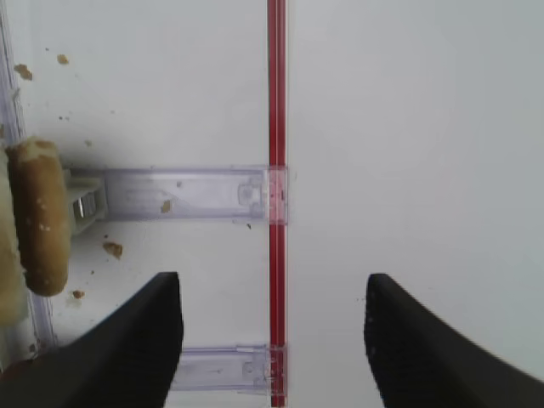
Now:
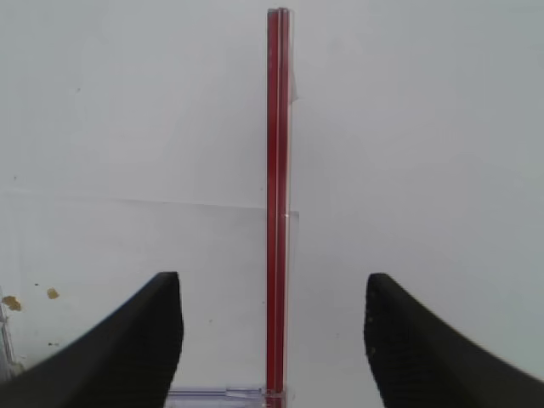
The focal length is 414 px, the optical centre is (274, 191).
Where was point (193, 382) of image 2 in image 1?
[199, 162]
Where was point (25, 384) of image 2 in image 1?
on the gripper
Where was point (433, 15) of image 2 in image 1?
out of view
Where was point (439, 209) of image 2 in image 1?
out of view
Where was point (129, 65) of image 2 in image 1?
out of view
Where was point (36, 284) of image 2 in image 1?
[47, 51]
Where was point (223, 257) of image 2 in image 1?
[226, 22]
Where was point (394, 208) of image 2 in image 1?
out of view
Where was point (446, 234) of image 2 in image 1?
out of view
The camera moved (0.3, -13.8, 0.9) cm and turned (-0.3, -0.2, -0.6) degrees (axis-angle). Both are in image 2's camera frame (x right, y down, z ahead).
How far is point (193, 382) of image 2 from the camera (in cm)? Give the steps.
In image 1: (199, 162)
Lens distortion: small
Without the rotation = (199, 162) rotated by (0.3, 0.2, 0.6) degrees = (201, 159)
Disparity in y = 159 − 382 = -223 px
Pixels from centre = 159 − 191 = -32 px
Depth = (focal length × move down − pixels from centre × move ahead) ÷ disparity = (414 × (-13.8) − (-32) × 0.9) ÷ (-223) = (-5713.2 − (-28.8)) ÷ (-223) = -5684.4 ÷ (-223) = 25.5 cm
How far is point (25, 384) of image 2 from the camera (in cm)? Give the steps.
In image 1: it moves with the camera, so can't triangulate
Depth by eye ≈ 6.7 cm
